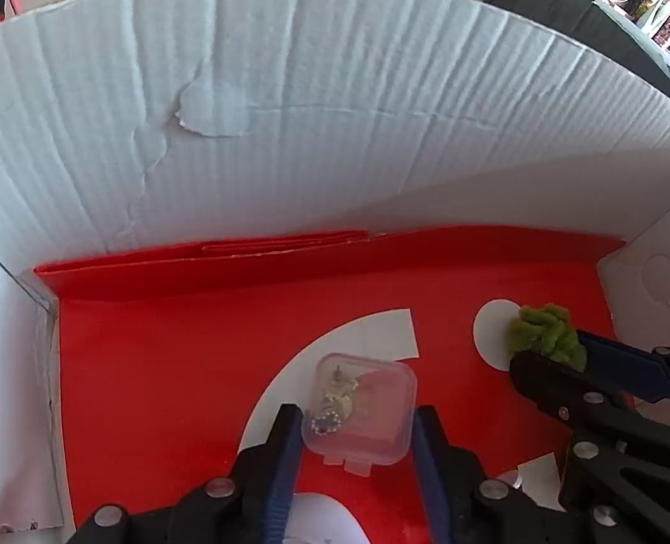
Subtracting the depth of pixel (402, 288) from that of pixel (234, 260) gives -0.02 m.
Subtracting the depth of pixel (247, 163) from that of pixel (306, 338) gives 0.03 m.
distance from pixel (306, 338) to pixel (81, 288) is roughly 0.09 m
